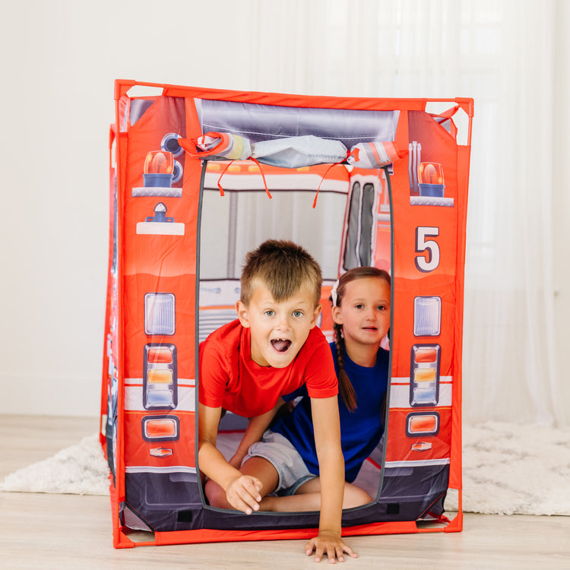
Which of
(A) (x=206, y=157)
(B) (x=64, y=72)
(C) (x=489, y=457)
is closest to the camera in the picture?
(A) (x=206, y=157)

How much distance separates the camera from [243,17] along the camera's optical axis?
268cm

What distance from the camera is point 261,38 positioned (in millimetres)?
2639

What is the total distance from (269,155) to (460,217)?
519 millimetres

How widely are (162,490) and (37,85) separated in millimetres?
2063

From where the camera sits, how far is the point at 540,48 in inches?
104

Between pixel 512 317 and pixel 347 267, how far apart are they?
85 centimetres

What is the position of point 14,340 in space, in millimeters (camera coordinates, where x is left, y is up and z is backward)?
(1251, -258, -2805)

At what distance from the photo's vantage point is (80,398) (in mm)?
2807

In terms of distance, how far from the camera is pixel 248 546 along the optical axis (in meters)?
1.48

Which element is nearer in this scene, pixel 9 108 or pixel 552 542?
pixel 552 542

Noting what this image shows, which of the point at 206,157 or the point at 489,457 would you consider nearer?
the point at 206,157

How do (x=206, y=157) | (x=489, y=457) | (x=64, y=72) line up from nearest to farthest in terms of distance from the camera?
(x=206, y=157), (x=489, y=457), (x=64, y=72)

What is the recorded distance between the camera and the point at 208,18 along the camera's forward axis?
8.91 ft

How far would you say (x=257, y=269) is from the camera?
1.53m

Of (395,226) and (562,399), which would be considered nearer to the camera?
(395,226)

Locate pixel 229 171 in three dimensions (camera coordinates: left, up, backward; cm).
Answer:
(21, 44, -233)

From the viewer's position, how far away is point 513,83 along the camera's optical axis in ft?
8.69

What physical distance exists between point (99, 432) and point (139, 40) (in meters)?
1.71

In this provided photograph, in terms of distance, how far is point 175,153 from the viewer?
1427mm

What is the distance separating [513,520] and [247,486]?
32.3 inches

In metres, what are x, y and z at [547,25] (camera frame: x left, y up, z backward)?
(-1.13, 1.12, -2.62)

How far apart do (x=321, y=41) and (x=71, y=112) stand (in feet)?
3.81
